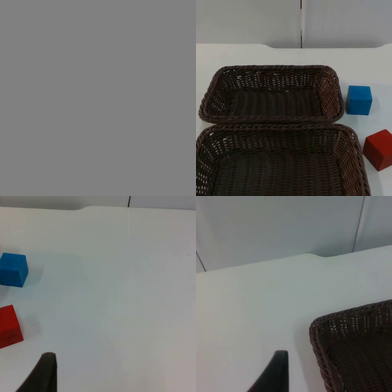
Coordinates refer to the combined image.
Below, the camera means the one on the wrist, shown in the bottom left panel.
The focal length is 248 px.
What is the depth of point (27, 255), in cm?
59.0
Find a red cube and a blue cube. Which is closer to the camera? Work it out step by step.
Red cube: pixel (3, 326), depth ~ 40.1 cm
Blue cube: pixel (12, 269), depth ~ 48.9 cm
Depths: 40.1 < 48.9
Closer: red cube
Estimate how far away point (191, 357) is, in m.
0.412
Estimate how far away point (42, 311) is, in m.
0.481
